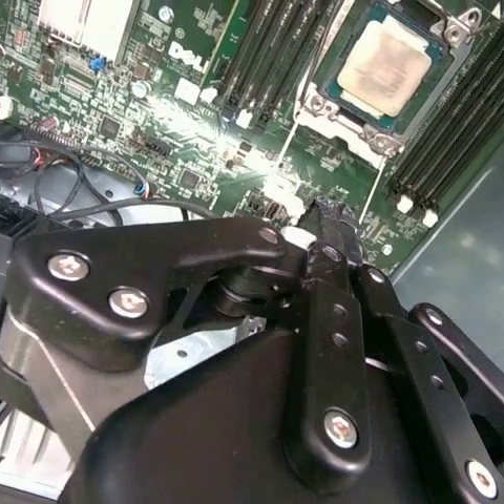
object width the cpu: 4.3cm
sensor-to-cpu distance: 23.4cm
